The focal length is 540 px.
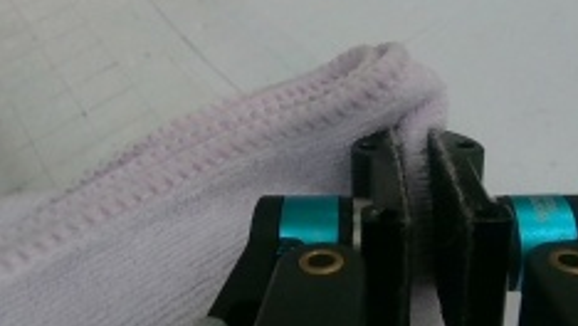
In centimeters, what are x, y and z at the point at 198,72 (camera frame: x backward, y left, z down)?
(-24.5, 3.9, -4.0)

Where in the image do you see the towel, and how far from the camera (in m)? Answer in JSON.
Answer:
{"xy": [206, 183], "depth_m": 0.164}

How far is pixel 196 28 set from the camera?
26.4 cm

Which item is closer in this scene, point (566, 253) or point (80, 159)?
point (566, 253)

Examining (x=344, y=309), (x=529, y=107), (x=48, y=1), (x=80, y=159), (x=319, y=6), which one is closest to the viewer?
(x=344, y=309)

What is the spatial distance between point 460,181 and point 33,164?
0.639 ft

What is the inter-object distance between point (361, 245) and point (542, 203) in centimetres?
2.9

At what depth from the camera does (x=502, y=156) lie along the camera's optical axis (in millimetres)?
191

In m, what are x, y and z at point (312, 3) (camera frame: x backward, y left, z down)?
(-0.260, -0.012, -0.077)

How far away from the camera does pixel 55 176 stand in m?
0.224

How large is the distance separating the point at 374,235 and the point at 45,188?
0.178 metres

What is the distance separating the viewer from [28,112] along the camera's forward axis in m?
0.249

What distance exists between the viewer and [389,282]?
0.079 meters

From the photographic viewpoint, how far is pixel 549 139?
192mm

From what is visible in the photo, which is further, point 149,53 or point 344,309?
point 149,53

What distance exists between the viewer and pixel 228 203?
165mm

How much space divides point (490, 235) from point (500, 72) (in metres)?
0.159

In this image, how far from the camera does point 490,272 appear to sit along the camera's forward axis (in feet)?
0.250
